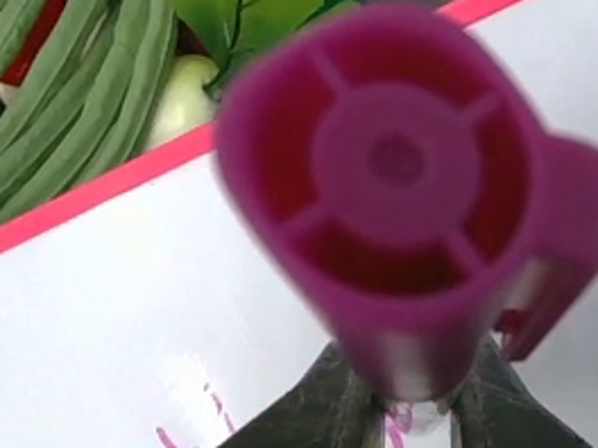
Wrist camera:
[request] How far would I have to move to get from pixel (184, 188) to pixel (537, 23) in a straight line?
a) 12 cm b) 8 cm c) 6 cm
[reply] b
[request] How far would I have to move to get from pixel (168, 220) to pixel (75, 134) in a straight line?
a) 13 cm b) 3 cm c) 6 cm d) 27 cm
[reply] a
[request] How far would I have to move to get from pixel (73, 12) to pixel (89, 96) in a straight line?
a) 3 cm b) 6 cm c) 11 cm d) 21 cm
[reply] a
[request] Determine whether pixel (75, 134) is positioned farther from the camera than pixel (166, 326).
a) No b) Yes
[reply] b
